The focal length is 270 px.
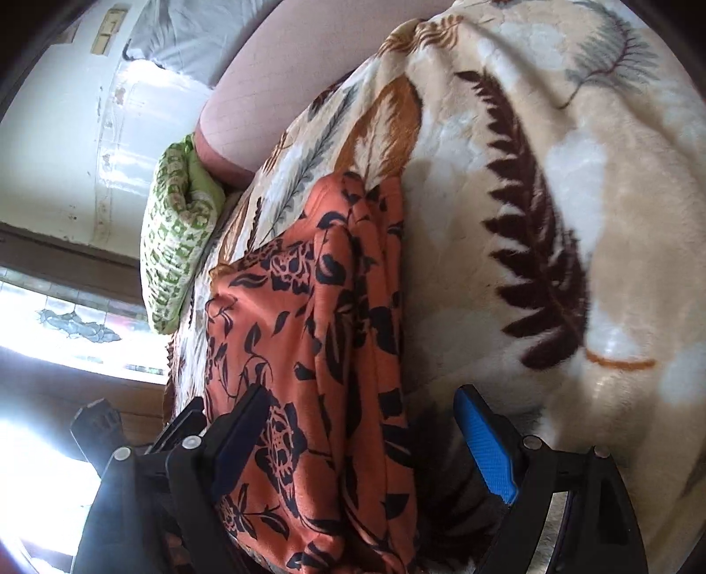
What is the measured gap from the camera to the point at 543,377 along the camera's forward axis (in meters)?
0.093

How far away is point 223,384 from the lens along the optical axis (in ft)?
0.683

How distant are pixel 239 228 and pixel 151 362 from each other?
1.001 meters

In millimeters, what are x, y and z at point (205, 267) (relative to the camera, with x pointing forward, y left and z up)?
(557, 355, 101)

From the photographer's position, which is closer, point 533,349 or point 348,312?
point 533,349

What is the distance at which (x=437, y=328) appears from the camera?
0.139 m

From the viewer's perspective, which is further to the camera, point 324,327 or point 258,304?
point 258,304

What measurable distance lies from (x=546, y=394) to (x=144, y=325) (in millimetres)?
1446

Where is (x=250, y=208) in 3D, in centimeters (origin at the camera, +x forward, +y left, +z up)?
(43.6, 19.3, 18.4)

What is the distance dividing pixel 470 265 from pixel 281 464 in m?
0.149

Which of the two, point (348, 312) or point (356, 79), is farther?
point (356, 79)

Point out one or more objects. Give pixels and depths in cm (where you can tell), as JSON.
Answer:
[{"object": "bright window", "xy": [66, 331]}, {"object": "garment", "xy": [308, 331], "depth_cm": 13.5}]

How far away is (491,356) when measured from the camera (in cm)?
11.4

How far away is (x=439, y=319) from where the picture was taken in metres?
0.140

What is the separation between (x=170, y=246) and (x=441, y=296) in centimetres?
64.1

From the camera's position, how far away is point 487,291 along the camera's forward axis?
0.123 meters

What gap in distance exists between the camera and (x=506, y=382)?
10.5 centimetres

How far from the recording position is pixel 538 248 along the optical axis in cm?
10.5
